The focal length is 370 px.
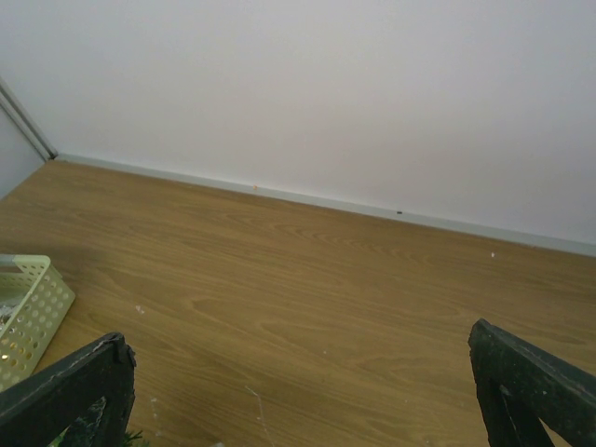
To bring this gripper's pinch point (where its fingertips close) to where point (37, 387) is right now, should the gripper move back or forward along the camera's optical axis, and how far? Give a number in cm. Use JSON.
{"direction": "back", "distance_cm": 3.1}

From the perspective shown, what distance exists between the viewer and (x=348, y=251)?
1.800 feet

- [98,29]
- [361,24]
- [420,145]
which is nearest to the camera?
[361,24]

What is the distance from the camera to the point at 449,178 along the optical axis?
0.524 meters

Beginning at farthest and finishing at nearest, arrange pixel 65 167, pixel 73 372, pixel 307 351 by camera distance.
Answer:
pixel 65 167, pixel 307 351, pixel 73 372

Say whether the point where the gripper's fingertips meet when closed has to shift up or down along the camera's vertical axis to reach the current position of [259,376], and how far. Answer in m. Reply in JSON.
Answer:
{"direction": "down", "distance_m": 0.150}

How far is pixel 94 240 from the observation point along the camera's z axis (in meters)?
0.630

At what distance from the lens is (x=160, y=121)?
652 millimetres

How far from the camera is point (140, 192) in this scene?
704 mm

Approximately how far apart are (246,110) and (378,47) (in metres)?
0.226

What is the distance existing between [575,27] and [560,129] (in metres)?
0.115

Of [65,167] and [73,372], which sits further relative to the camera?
[65,167]

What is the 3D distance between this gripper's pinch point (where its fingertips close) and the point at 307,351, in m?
0.378

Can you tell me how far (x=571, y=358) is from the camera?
1.344 ft

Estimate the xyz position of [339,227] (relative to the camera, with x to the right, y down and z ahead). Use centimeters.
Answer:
(6.4, 0.4, 58.3)

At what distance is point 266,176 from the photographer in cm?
66.3

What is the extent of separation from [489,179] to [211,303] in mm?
425

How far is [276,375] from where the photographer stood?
0.436 m

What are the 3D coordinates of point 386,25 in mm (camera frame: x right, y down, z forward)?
(96, -221, 402)

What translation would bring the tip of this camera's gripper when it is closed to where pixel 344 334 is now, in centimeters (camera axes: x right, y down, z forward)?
(5.6, 10.6, 36.6)

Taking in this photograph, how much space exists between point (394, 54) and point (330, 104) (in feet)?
0.364

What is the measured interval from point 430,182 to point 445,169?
0.033m

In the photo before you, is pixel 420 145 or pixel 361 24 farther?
pixel 420 145

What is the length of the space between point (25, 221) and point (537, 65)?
847 mm

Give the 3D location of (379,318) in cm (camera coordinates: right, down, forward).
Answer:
(10.3, 12.1, 47.0)

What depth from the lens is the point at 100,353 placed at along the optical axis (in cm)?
8.0

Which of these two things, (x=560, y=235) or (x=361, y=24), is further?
(x=560, y=235)
